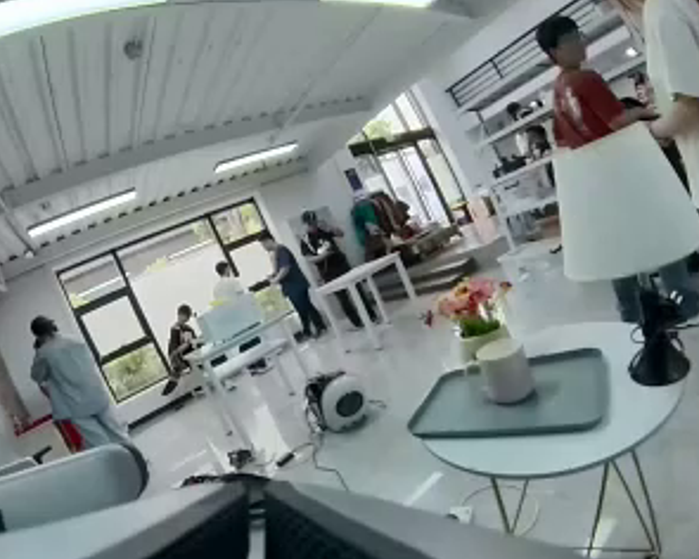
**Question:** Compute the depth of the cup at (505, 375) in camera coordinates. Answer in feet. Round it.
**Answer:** 2

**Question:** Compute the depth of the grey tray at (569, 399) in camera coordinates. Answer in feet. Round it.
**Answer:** 2

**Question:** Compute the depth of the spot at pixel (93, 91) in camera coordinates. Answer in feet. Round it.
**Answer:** 7

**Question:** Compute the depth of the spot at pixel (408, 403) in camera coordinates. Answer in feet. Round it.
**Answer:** 7

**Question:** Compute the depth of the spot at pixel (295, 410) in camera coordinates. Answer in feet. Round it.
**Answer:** 9

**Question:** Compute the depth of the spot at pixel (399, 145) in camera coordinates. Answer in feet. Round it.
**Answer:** 20

